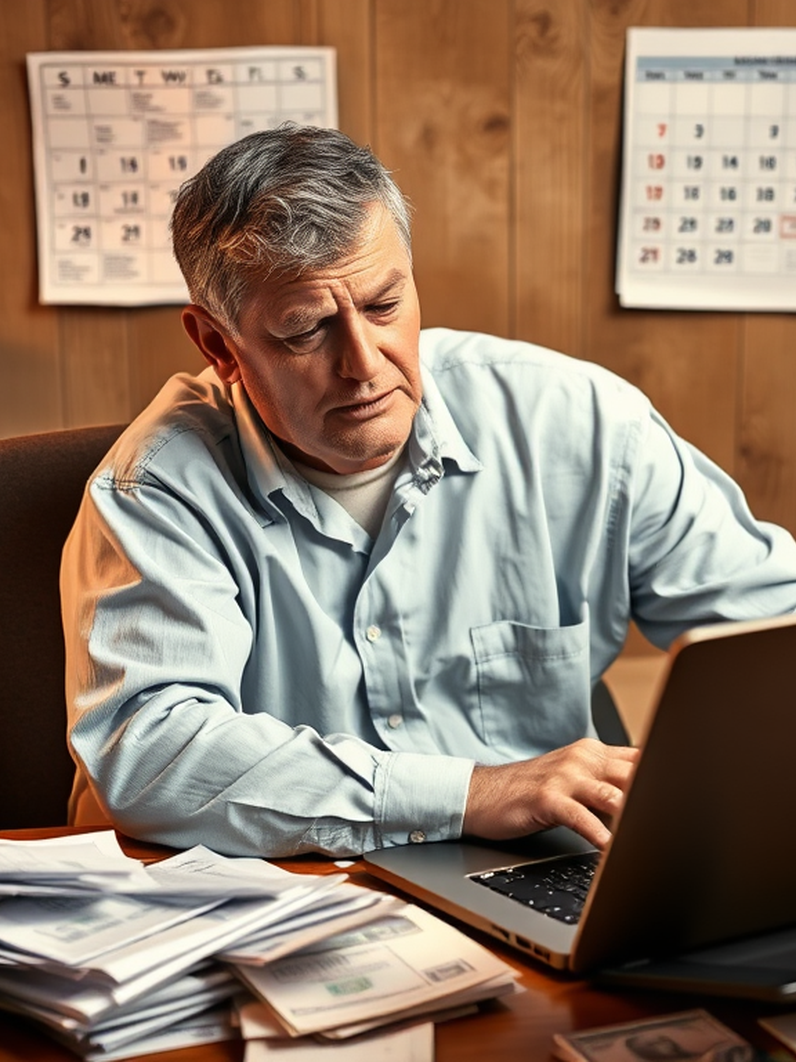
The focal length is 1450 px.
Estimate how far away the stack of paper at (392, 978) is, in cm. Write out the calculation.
Edge pixels: (235, 967), (515, 972)
Physical size: about 18.2 cm
Size in pixels = sqrt((515 - 235)^2 + (972 - 967)^2) = 280 px
Distance from the camera = focal length * physical size / size in pixels = 1450 * 18.2 / 280 = 94.2 cm
